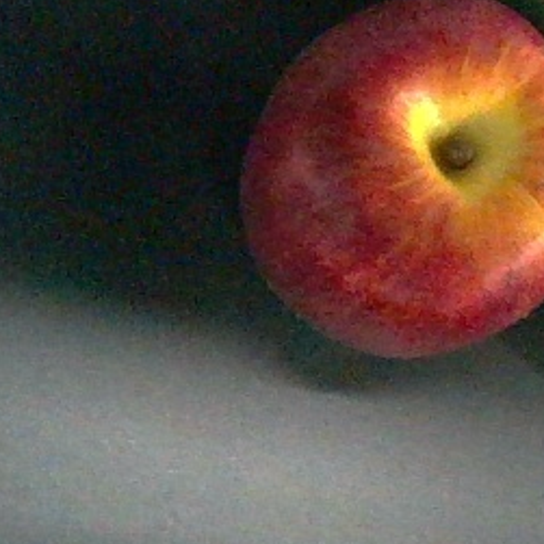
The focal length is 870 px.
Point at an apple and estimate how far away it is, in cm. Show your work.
Location: (419, 189)
Edges: (324, 35), (514, 320)
Span in pixels = √((514 − 324)² + (320 − 35)²) = 343 px
Actual span ≈ 7.2 cm
Distance = focal length × actual span ÷ span in pixels = 870 × 7.2 ÷ 343 = 18.3 cm
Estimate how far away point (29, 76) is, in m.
0.218
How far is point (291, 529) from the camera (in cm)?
22.9
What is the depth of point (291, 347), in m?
0.231
